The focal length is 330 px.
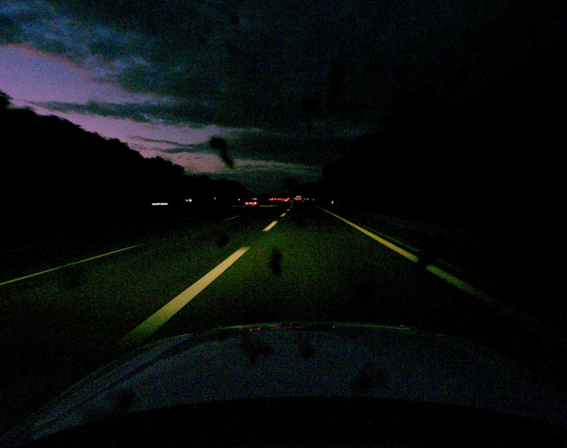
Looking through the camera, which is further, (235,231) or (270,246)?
(235,231)

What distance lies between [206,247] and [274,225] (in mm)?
8526

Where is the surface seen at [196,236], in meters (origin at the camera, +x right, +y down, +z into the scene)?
(-3.57, 0.51, 13.99)

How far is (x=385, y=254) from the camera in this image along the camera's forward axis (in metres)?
8.61

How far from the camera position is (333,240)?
11.8m

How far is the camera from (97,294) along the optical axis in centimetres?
571

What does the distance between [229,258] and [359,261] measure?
10.9ft

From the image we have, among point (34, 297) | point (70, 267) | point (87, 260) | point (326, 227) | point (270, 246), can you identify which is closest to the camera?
point (34, 297)

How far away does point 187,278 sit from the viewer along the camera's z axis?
669 centimetres

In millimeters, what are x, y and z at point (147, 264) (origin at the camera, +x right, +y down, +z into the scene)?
(-3219, 946, 8212)

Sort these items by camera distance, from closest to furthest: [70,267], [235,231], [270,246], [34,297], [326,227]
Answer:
[34,297], [70,267], [270,246], [235,231], [326,227]

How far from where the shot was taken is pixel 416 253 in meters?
8.72

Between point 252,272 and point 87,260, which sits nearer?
point 252,272

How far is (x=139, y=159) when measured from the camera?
81056 mm

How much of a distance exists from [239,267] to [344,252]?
3110mm

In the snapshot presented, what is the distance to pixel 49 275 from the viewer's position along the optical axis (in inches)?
285

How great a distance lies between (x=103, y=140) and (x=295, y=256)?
70.7m

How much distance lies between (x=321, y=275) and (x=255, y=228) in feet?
35.3

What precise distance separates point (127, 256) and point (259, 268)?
4.31 m

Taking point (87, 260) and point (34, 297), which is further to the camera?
point (87, 260)

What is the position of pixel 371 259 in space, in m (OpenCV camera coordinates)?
(2.17, 0.86, 8.08)

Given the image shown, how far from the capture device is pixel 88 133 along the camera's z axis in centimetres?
6527

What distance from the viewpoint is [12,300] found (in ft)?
18.4
